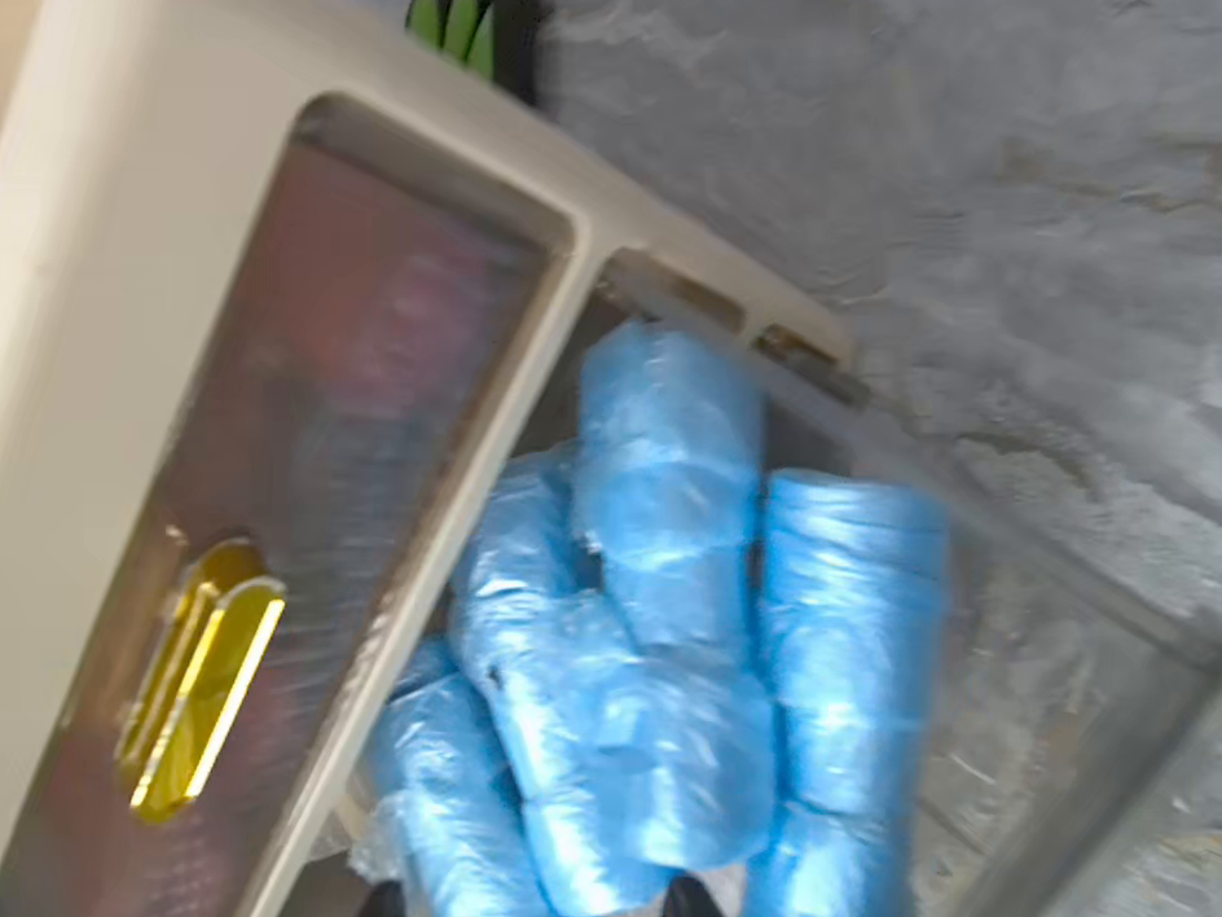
Operator: what's the real distance the green work glove at (471, 12) to the gold handle at (231, 600)
A rough figure will do. Spell it out.
Robot: Three hundred twenty-three millimetres.
Operator: Which one is farther, camera-wise: the gold handle at (231, 600) or the green work glove at (471, 12)?
Robot: The green work glove.
Operator: How much jaw opening does the gold handle at (231, 600) require? A rough figure will do. Spell it out.
Robot: Sixteen millimetres.
